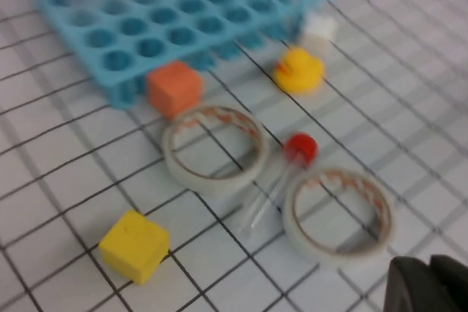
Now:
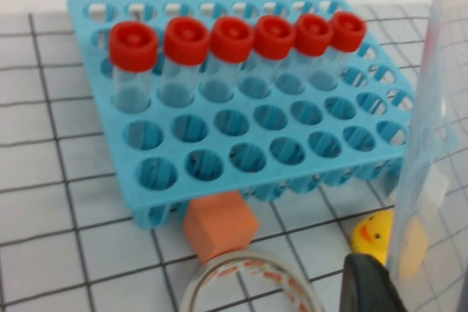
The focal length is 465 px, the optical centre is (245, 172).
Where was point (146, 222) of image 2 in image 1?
[120, 101]
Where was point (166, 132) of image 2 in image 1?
[115, 32]
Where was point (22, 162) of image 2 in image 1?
[15, 86]
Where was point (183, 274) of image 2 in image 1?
[159, 131]
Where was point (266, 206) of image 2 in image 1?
[208, 75]
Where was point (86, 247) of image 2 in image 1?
[84, 129]
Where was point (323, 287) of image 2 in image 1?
[262, 117]
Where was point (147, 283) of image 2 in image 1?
[135, 141]
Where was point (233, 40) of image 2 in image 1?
out of view
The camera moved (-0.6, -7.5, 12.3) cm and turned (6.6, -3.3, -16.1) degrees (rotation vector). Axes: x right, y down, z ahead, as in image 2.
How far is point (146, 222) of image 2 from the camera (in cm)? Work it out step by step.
In image 1: (120, 101)
Lens distortion: small
With the camera's turn undone = (120, 101) rotated by (-6.6, 3.3, 16.1) degrees = (166, 128)
Shift in y = 128 - 222 = -94 px
Pixels from centre = 128 - 172 = -44 px
Depth = (focal length * move down - pixels from centre * move ahead) / shift = (465 * (-7.5) - (-44) * 12.3) / (-94) = (-3487.5 - (-541.2)) / (-94) = -2946.3 / (-94) = 31.3 cm
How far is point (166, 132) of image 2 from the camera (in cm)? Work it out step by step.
In image 1: (115, 32)
Lens distortion: small
With the camera's turn undone = (115, 32) rotated by (-6.6, 3.3, 16.1) degrees = (181, 64)
Shift in y = 64 - 132 = -68 px
Pixels from centre = 64 - 172 = -108 px
Depth = (focal length * move down - pixels from centre * move ahead) / shift = (465 * (-7.5) - (-108) * 12.3) / (-68) = (-3487.5 - (-1328.4)) / (-68) = -2159.1 / (-68) = 31.8 cm
